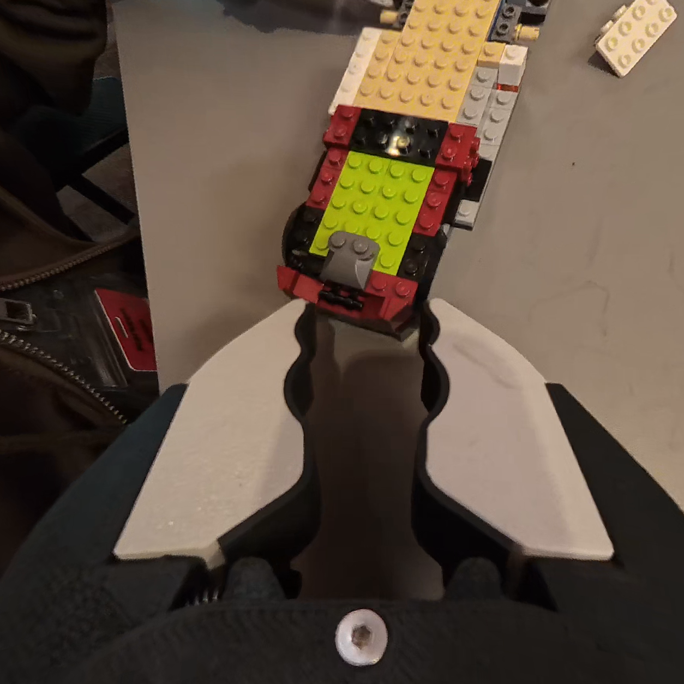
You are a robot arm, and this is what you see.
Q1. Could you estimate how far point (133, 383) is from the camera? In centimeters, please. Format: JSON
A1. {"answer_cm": 21.5}

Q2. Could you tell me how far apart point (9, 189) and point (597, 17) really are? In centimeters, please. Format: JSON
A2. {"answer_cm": 27.8}

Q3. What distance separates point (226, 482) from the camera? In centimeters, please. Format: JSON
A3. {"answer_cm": 7.4}

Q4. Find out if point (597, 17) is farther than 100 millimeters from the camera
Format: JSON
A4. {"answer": true}

